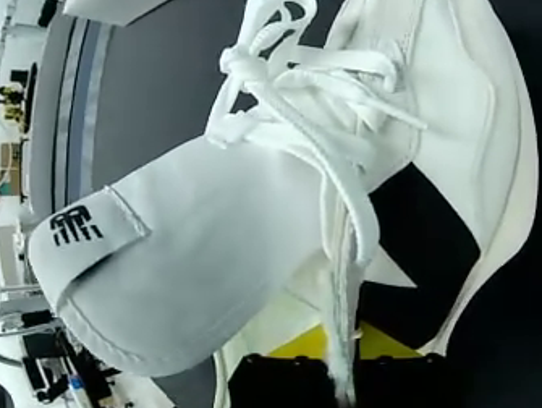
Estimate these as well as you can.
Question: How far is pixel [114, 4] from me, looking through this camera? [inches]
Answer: 17.7 inches

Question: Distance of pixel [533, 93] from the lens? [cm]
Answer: 15.6 centimeters

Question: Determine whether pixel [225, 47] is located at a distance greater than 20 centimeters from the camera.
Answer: yes

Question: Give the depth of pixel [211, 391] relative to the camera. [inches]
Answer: 17.1 inches

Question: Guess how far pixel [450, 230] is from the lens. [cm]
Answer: 20.1 centimeters

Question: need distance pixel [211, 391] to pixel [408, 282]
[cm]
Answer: 35.4 centimeters

